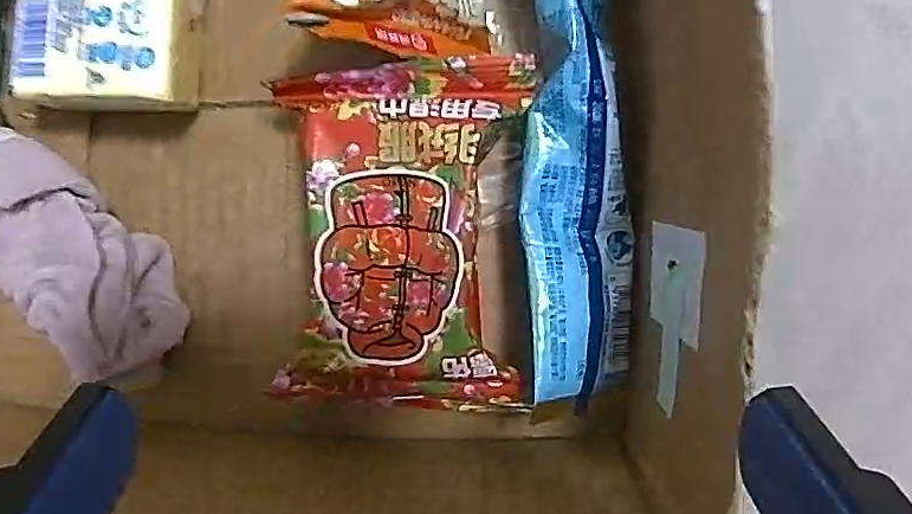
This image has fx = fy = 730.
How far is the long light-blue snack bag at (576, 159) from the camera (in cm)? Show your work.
Actual size ≈ 3.0 cm
Edges: (523, 162), (622, 157)
Size in the image = √((622 - 523)² + (162 - 157)²) = 99 px
Depth = focal length · actual size / size in the image = 730 · 3.0 / 99 = 22.1 cm
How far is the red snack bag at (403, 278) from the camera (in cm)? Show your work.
Actual size ≈ 10.2 cm
Edges: (403, 63), (403, 403)
Size in the image = 403 - 63 = 340 px
Depth = focal length · actual size / size in the image = 730 · 10.2 / 340 = 21.9 cm
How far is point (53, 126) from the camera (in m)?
0.25
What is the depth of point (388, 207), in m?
0.21
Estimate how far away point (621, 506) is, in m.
0.18
